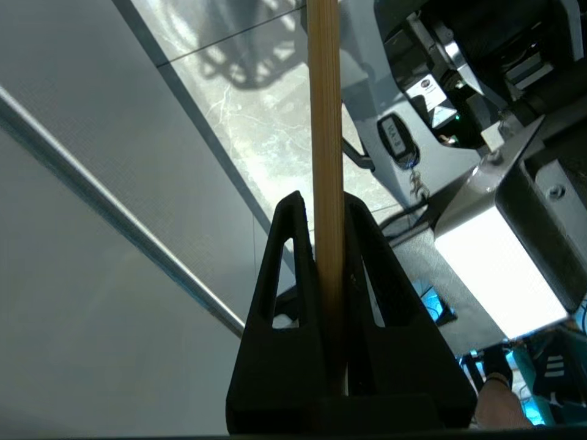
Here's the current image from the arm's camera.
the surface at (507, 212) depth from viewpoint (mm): 292
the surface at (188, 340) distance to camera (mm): 521
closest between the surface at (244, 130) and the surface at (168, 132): surface at (168, 132)
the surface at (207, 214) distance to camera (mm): 721
